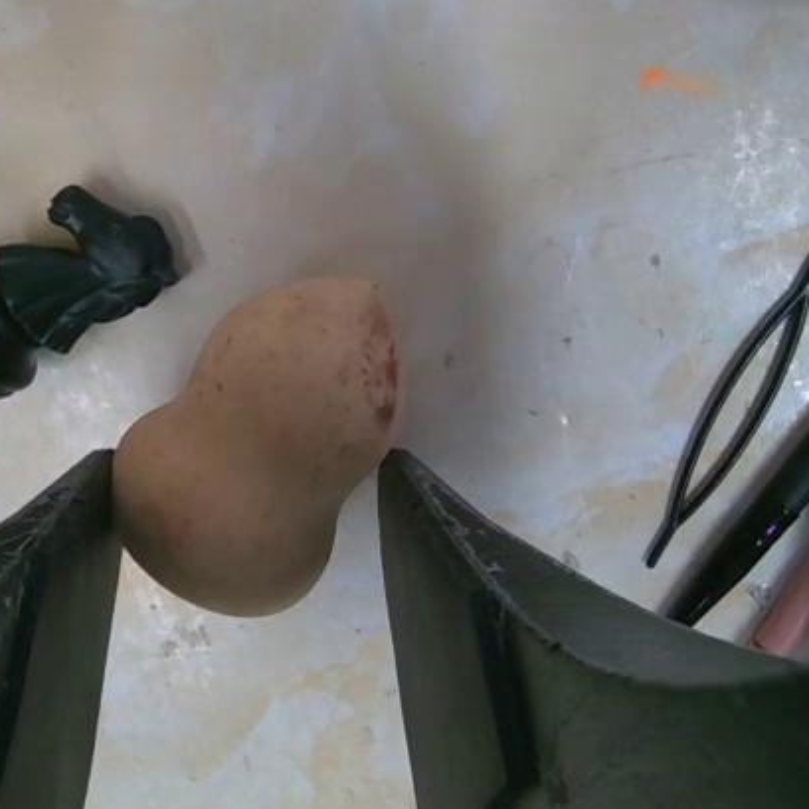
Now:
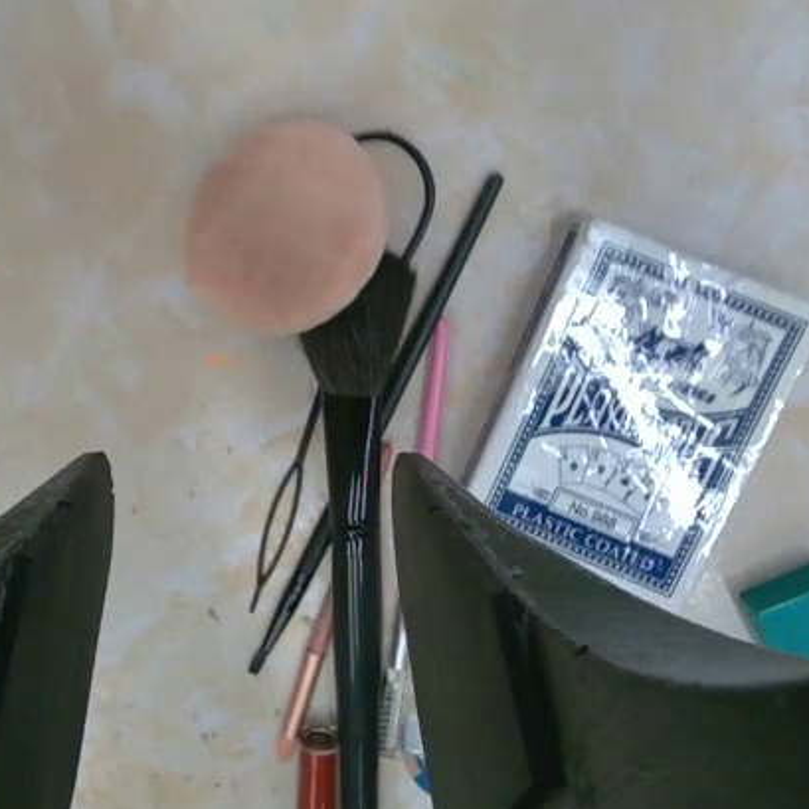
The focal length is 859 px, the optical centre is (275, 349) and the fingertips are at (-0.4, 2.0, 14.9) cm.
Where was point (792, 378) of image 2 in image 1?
out of view
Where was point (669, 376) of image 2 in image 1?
out of view
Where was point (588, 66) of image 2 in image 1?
out of view
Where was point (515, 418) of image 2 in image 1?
out of view
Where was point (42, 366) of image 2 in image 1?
[306, 85]
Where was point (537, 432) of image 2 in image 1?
out of view
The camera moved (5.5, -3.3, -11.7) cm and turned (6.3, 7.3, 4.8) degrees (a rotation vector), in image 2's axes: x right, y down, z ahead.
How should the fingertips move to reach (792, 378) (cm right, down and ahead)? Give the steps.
Same point in image 1: out of view, so can't triangulate
Estimated depth ~ 21.7 cm
Right of the camera = (x - centre x) * depth / focal length = (792 - 275) * 21.7 / 859 = 13.1 cm
Down from the camera = (y - centre y) * depth / focal length = (378 - 349) * 21.7 / 859 = 0.7 cm
Offset = (right, down, depth) - fingertips = (13.1, 0.7, 21.7) - (-0.4, 2.0, 14.9) = (13.5, -1.3, 6.8) cm
If I closed now, would that point be between the fingertips? no
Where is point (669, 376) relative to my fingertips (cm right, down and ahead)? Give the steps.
Same point in image 1: out of view, so can't triangulate
Estimated depth ~ 22.1 cm
Right of the camera = (x - centre x) * depth / focal length = (669 - 275) * 22.1 / 859 = 10.1 cm
Down from the camera = (y - centre y) * depth / focal length = (376 - 349) * 22.1 / 859 = 0.7 cm
Offset = (right, down, depth) - fingertips = (10.1, 0.7, 22.1) - (-0.4, 2.0, 14.9) = (10.5, -1.3, 7.2) cm
If I closed now, would that point be between the fingertips? no
